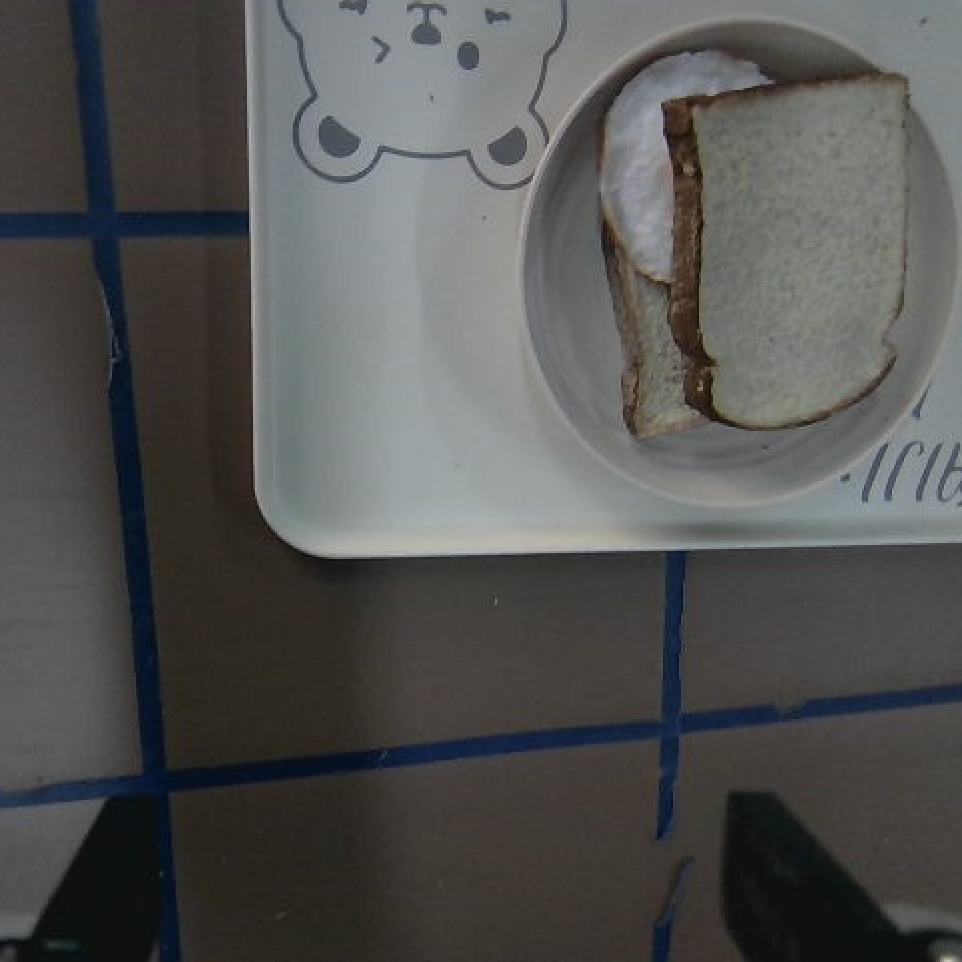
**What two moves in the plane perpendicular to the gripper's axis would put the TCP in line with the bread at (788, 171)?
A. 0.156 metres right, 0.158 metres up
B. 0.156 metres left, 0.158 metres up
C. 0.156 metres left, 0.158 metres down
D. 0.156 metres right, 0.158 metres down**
A

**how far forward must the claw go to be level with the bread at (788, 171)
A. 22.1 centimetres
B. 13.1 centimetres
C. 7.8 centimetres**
A

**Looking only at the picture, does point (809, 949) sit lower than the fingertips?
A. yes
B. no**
A

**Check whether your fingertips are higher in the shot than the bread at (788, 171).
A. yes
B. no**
B

